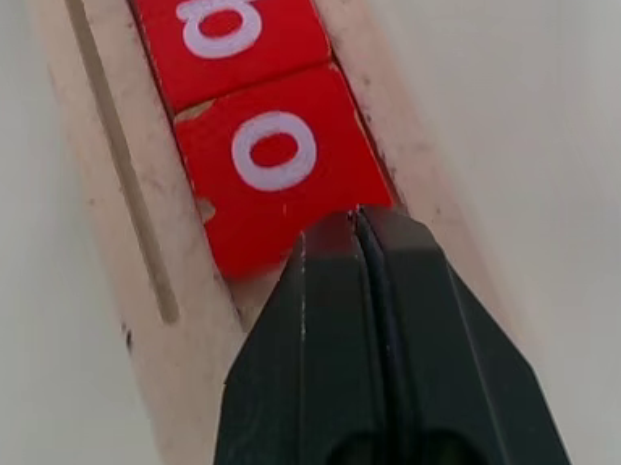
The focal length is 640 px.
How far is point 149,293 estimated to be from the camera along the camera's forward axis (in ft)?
0.328

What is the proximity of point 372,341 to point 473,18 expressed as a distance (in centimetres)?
8.9

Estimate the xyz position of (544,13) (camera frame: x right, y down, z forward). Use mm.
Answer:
(49, -46, 129)

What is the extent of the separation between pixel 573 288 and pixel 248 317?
59mm

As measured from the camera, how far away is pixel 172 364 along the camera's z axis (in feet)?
0.327

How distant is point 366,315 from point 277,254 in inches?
1.41

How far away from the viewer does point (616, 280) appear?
11.6 centimetres

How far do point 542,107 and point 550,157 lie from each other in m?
0.011

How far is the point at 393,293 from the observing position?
0.069 meters

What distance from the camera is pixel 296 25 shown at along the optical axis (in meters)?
0.107

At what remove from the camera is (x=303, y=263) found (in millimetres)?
74

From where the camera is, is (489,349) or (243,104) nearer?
(489,349)

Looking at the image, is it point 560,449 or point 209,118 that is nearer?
point 560,449

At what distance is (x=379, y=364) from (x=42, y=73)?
0.102 metres

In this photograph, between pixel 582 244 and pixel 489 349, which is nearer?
pixel 489 349

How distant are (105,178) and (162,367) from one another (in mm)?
32

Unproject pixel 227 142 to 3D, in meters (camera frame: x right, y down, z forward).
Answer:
(-0.014, -0.015, 0.106)

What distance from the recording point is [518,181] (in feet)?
0.394

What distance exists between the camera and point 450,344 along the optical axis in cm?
6.5

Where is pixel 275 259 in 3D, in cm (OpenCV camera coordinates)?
(-0.5, 0.4, 10.2)

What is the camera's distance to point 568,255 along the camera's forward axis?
117 mm
